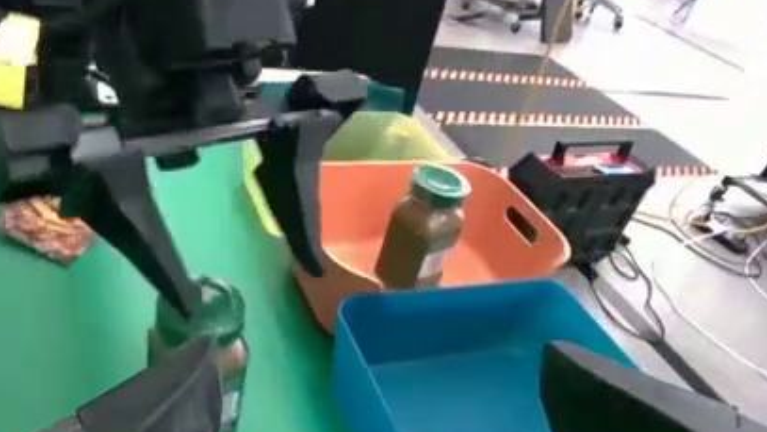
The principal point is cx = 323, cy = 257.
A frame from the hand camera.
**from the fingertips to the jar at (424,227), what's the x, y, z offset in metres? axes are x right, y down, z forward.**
(0.061, -0.043, 0.351)

